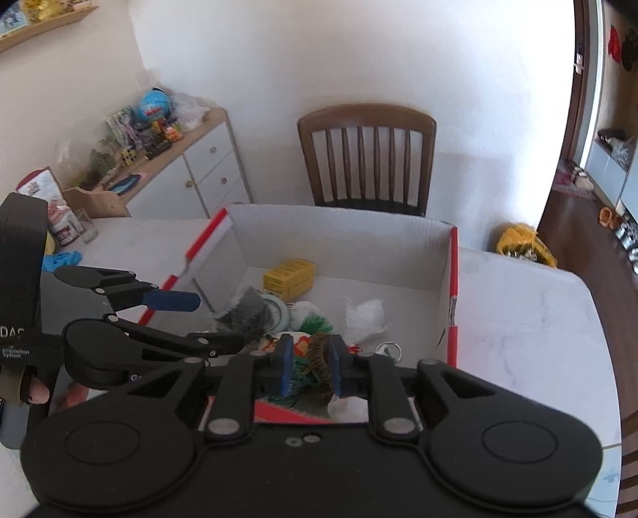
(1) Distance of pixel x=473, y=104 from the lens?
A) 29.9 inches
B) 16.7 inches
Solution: A)
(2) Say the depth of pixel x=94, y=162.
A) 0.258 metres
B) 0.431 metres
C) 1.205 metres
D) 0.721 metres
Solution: D)
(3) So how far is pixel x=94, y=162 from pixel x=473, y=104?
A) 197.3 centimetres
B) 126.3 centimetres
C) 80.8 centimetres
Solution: B)
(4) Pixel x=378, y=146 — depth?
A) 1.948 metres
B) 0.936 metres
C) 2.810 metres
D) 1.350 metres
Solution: B)
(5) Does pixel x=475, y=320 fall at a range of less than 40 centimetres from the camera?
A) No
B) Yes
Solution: B)
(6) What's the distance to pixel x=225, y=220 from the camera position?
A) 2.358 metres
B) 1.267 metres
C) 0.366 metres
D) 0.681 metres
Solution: C)
